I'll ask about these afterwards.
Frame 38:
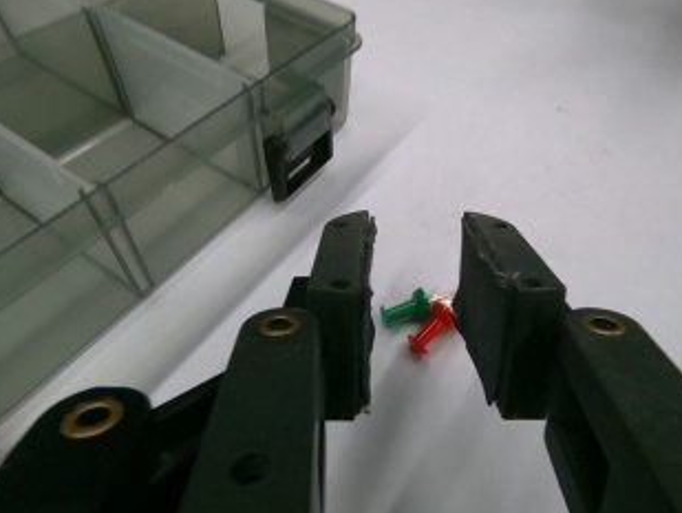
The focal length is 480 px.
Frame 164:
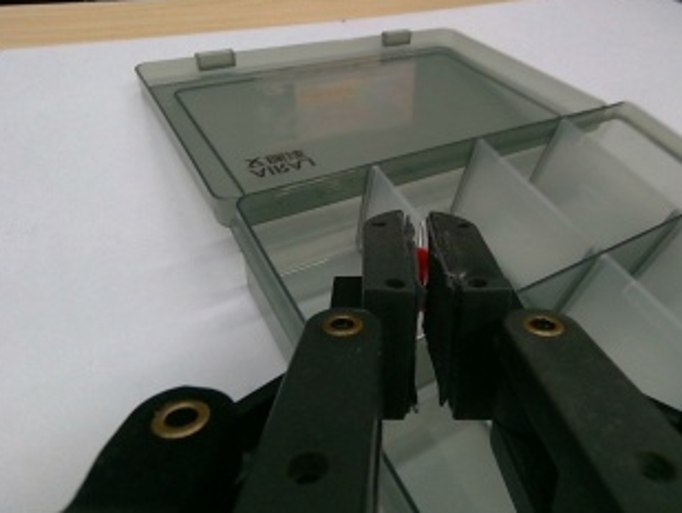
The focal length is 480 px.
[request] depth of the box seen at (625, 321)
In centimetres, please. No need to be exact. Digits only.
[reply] 14
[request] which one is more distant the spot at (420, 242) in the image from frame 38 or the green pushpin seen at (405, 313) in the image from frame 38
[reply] spot at (420, 242) in the image from frame 38
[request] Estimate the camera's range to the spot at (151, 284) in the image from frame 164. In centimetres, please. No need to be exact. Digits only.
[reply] 17
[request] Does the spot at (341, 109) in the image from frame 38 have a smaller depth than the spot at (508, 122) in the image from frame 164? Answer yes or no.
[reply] Yes.
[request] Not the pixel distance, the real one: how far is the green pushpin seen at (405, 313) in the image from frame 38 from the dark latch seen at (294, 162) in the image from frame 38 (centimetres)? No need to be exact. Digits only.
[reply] 6
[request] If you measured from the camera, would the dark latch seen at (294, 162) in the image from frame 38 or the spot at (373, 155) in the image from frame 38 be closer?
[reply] dark latch seen at (294, 162) in the image from frame 38
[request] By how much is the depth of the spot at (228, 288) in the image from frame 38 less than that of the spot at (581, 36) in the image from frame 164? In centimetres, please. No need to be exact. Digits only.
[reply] 23
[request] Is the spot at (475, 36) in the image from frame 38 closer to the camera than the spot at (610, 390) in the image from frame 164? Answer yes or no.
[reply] No.
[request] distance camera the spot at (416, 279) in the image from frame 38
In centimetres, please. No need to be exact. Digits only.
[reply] 14
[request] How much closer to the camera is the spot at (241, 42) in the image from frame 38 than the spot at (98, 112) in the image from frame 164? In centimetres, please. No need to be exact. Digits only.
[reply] 5
